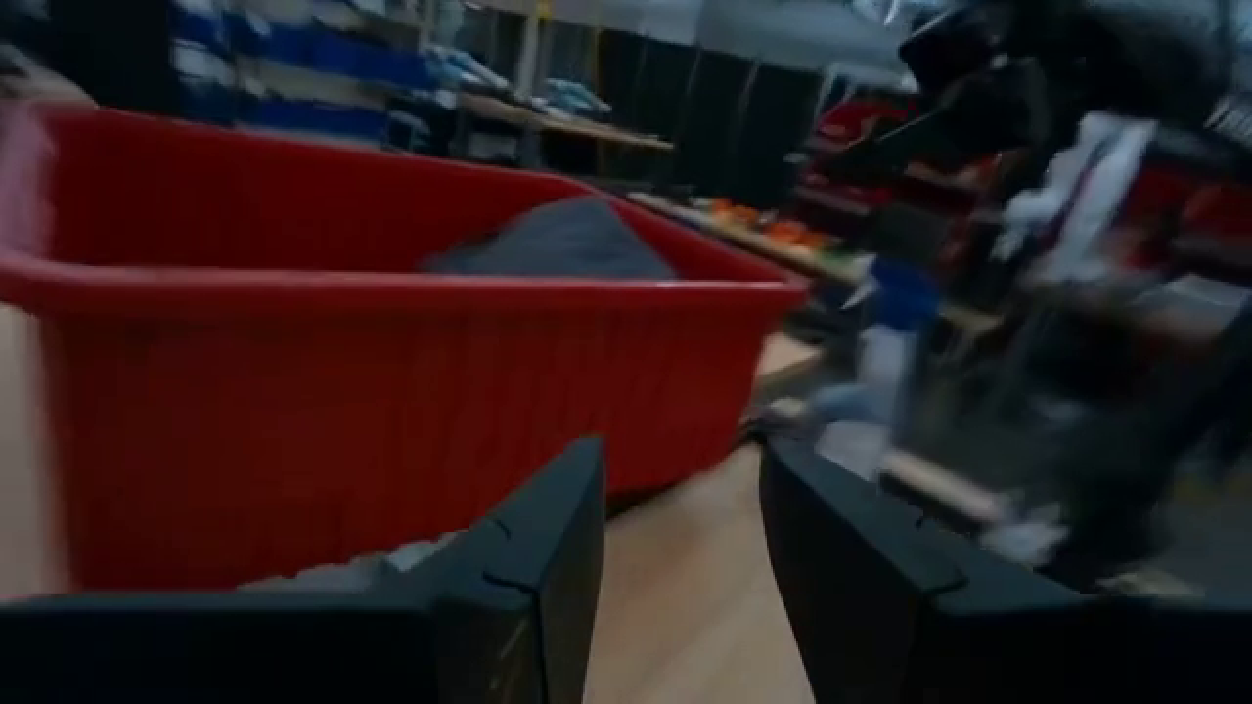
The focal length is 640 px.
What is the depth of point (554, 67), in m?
5.513
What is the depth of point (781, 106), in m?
4.962
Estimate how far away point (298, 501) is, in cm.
37.0
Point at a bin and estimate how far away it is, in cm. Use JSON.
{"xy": [294, 372], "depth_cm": 33.1}
